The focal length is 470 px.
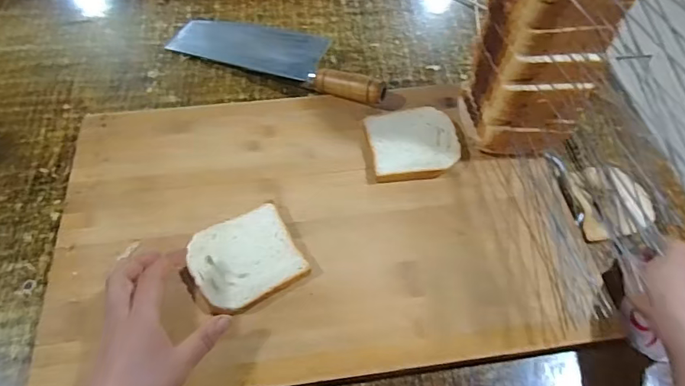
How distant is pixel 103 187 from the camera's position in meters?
0.516

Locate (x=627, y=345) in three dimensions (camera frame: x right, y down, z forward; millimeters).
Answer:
(273, 146, 453)

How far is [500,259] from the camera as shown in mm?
481

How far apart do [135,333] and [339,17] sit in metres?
0.535

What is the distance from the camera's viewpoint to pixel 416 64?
66.4cm

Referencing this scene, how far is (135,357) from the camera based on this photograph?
1.201ft

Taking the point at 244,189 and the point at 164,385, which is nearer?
the point at 164,385

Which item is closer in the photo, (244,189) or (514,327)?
(514,327)

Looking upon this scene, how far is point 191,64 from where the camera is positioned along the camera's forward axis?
655 mm

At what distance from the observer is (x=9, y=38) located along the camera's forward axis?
0.678 metres

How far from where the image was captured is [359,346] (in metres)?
0.438

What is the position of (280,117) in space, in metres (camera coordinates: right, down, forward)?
(-0.076, -0.093, 0.586)

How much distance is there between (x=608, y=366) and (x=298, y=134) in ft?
1.321

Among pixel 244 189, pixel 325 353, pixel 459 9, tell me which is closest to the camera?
pixel 325 353

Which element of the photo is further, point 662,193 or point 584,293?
point 662,193

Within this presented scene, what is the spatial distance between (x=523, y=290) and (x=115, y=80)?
56.9 centimetres

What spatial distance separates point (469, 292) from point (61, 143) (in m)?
0.509

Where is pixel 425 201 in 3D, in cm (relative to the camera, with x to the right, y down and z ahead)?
(8.9, 0.9, 51.4)

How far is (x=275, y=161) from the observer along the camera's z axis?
54.5cm

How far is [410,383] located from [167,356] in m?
0.214

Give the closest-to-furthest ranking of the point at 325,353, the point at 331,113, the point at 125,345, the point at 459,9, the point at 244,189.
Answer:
the point at 125,345
the point at 325,353
the point at 244,189
the point at 331,113
the point at 459,9

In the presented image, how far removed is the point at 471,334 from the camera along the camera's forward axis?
43.9 centimetres

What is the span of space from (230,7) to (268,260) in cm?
44.6
